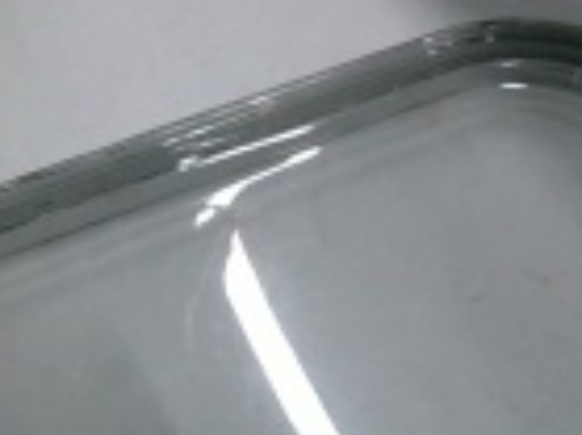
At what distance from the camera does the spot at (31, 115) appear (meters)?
Roughly 0.140 meters
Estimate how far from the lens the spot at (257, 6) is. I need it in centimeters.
Roughly 15.2 centimeters
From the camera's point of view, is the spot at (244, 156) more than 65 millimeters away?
Yes
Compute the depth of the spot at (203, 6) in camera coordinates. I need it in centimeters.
Roughly 15.2 centimeters
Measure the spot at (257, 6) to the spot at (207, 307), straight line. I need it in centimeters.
Roughly 5.6 centimeters
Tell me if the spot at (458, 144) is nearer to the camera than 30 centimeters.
Yes
